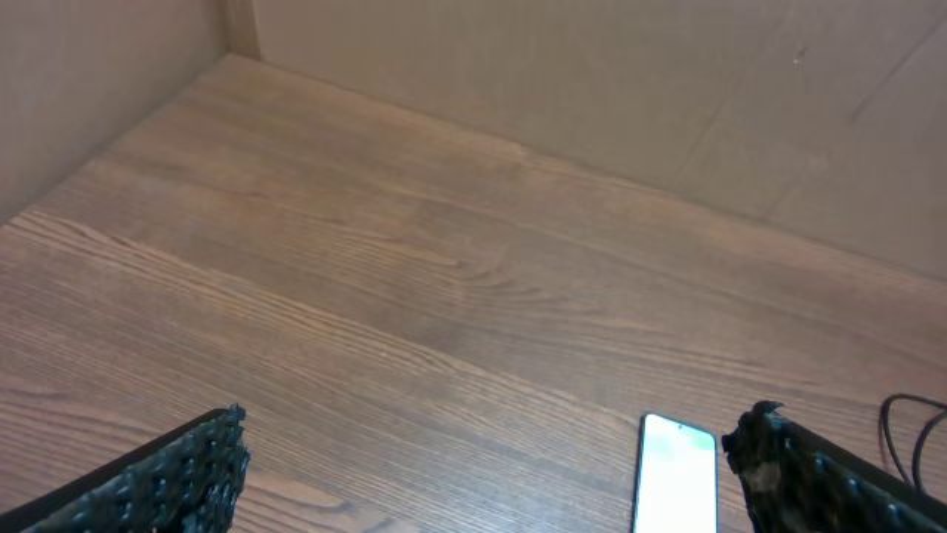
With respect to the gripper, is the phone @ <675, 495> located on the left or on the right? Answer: right
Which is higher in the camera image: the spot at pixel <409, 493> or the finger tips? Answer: the finger tips
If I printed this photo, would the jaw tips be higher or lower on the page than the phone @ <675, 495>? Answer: higher
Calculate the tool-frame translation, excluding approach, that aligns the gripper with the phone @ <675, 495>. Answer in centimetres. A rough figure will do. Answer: right: 19, then down: 32
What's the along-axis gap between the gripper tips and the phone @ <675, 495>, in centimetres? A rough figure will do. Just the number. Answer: 24
